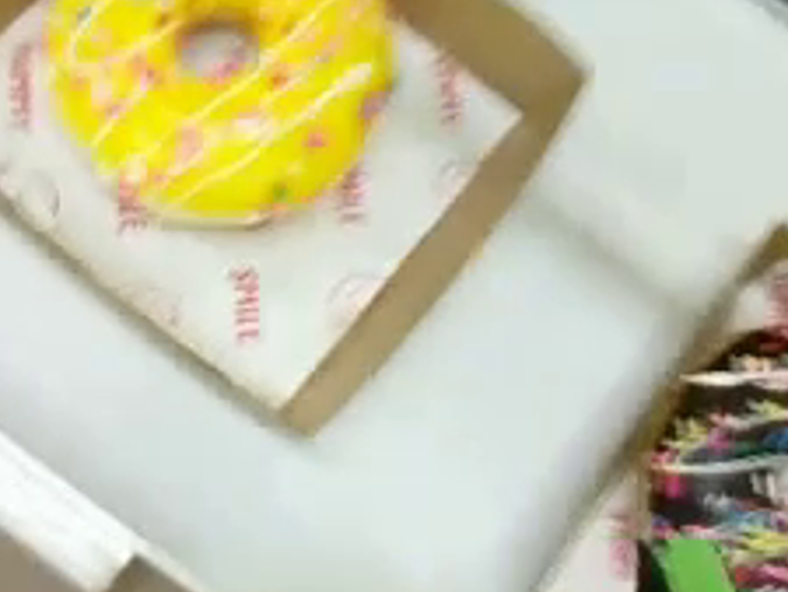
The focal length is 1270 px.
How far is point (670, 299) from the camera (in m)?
0.364
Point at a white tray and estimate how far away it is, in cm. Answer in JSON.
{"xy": [376, 548], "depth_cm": 33.2}
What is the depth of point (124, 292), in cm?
33.8
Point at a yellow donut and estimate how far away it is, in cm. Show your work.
Location: (243, 145)
Opposite edges: (55, 76), (388, 34)
Apparent size = sqrt((388 - 55)^2 + (76 - 34)^2) = 336 px
Physical size ≈ 8.9 cm
Depth = focal length * physical size / apparent size = 1270 * 8.9 / 336 = 33.6 cm
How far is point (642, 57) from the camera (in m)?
0.383
